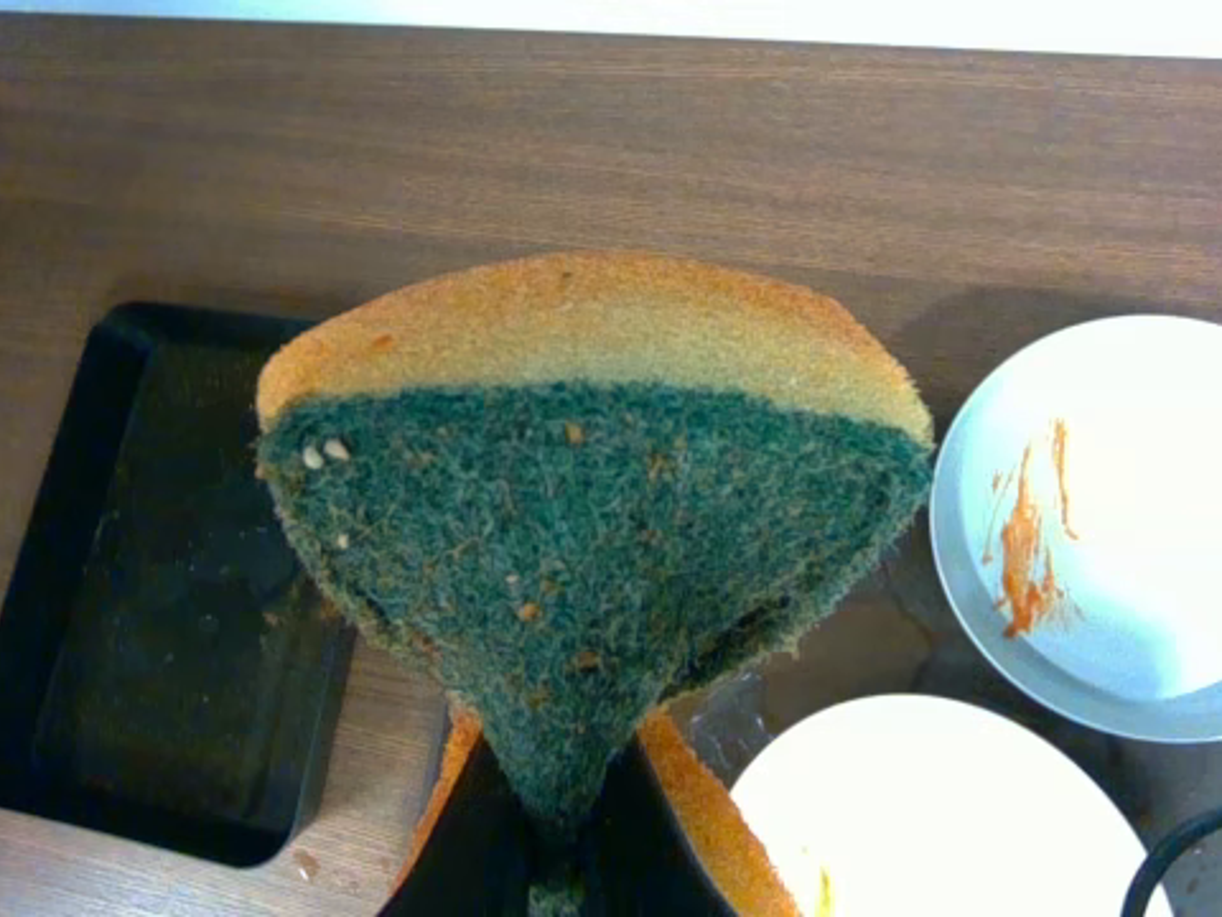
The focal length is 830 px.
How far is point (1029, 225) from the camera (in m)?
0.439
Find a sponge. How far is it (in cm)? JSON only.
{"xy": [596, 444], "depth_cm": 6.4}
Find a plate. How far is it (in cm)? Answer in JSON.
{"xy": [1157, 485], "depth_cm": 38.3}
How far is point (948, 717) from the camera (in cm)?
37.8
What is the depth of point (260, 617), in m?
0.445
